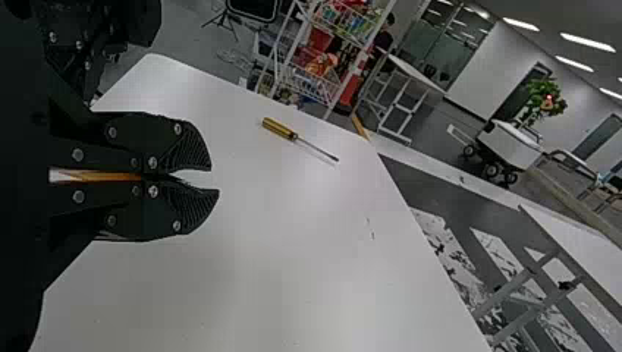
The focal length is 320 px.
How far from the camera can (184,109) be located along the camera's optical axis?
569mm

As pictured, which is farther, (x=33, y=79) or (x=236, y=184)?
(x=236, y=184)

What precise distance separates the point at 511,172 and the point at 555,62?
3.011 metres

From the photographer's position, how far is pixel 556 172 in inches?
234.46

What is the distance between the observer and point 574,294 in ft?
8.656

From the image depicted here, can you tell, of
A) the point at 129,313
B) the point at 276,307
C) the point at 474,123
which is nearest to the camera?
the point at 129,313

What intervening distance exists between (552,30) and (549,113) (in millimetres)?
1482

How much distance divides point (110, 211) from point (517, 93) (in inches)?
291.38

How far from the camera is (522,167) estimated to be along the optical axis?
168.52 inches

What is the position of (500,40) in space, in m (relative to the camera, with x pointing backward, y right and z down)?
(-5.787, 3.385, -2.461)

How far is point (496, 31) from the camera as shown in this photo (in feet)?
18.805

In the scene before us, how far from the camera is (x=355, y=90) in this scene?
3789mm

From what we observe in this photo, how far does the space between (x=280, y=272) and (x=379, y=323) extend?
13.4cm

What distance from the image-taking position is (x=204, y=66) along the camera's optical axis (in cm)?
277.2

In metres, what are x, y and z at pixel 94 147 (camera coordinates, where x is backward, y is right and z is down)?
(-0.115, -0.081, -0.010)

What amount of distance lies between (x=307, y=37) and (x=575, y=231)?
1495mm

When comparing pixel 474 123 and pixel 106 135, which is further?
pixel 474 123

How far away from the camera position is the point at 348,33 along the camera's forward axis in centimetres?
123.5

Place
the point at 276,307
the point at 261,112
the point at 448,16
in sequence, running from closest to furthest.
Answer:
the point at 276,307 → the point at 261,112 → the point at 448,16

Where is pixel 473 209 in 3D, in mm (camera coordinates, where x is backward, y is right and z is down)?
(-3122, 1544, 339)

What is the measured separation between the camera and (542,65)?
5.877 m

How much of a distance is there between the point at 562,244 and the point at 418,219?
4.436 feet
